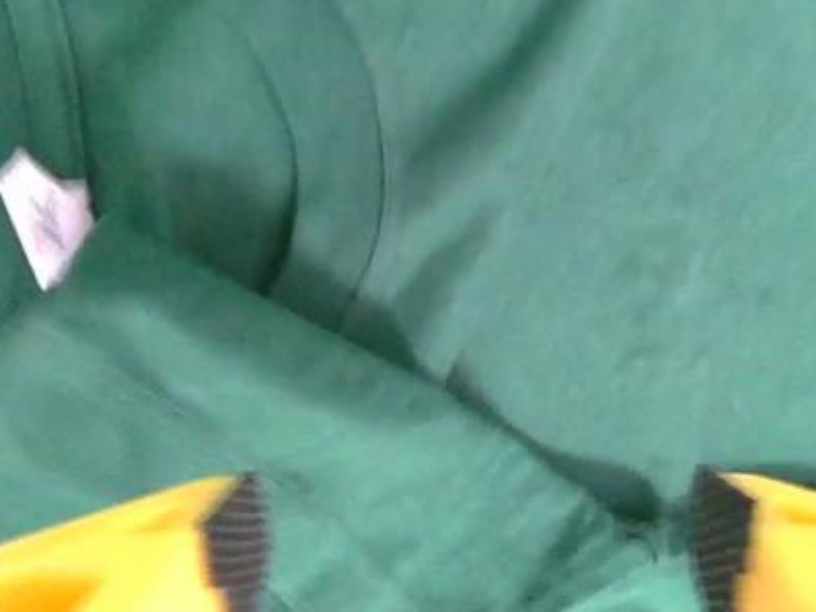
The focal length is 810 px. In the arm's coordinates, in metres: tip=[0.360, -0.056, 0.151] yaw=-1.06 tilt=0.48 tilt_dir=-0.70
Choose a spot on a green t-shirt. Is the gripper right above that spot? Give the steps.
Green t-shirt: at (730, 95)
Spot straight below the gripper: (251, 223)
Gap right in the picture ≈ 0.155 m
Gap up in the picture ≈ 0.022 m
Picture right, in the arm's axes = (cos(yaw), sin(yaw)) = (cos(-1.06), sin(-1.06)) = (0.489, -0.872)
Picture up, in the arm's axes = (-sin(yaw), cos(yaw)) = (0.872, 0.489)
Move = gap right · picture right + gap up · picture up = 0.155 · (0.489, -0.872) + 0.022 · (0.872, 0.489) = (0.095, -0.124) m
New position = tip + move = (0.360, -0.056) + (0.095, -0.124) = (0.455, -0.180) m
Length of the move = √(0.095² + (-0.124)²) = 0.156 m
Lined up (within 0.02 m)? 0.156 ≥ 0.02, so no
